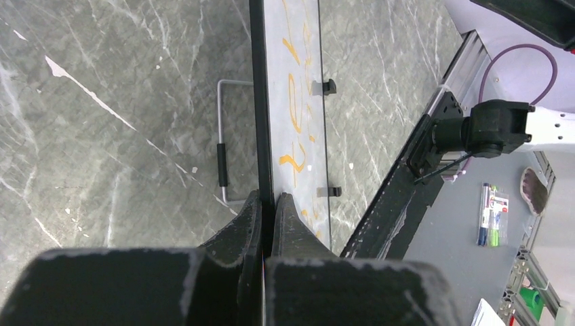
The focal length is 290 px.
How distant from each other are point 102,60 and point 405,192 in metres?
0.491

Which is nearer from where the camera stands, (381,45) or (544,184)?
(381,45)

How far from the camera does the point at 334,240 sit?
450 mm

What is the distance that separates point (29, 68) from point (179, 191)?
179mm

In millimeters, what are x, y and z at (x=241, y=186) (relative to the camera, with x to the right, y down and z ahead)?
(-58, 27, 373)

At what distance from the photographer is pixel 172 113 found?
33.1 centimetres

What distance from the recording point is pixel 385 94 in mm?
510

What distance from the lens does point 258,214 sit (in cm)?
10.8

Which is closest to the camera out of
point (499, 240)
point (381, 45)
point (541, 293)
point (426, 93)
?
point (381, 45)

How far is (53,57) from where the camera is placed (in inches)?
10.90

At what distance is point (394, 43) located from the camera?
0.523 meters

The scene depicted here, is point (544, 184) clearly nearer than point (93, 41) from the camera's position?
No

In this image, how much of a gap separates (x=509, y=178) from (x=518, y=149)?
0.348 meters

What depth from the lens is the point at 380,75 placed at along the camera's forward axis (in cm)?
50.3

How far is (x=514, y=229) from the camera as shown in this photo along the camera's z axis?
751 mm

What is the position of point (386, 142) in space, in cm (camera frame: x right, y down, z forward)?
(17.3, -3.9, 50.9)

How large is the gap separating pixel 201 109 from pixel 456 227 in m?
0.567
